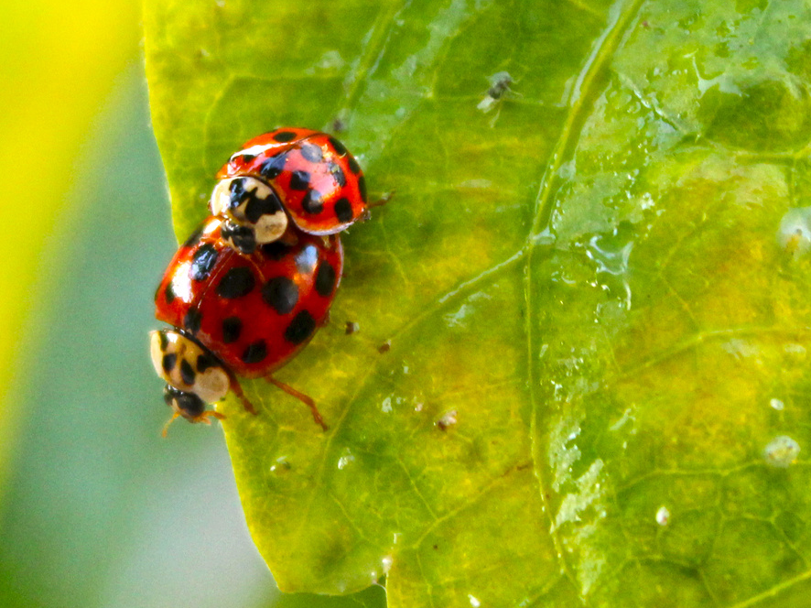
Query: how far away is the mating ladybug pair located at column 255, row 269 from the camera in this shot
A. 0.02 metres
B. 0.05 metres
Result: B
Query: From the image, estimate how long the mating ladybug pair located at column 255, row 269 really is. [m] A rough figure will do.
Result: 0.01 metres
